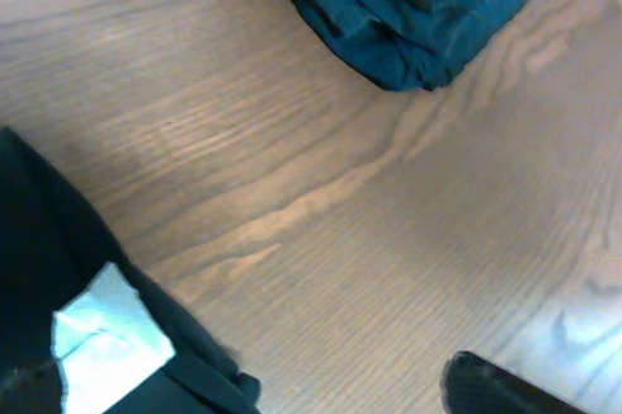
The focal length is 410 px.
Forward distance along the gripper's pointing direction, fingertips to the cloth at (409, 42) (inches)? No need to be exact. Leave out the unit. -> 11
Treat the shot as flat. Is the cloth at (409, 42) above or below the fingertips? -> above
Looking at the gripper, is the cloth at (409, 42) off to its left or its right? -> right
